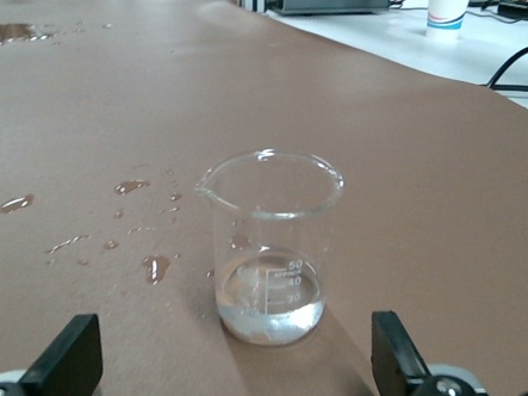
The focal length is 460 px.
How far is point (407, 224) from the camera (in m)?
0.251
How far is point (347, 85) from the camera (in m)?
0.477
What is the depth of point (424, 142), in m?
0.351
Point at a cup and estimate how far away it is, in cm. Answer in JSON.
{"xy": [272, 198], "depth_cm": 19.7}
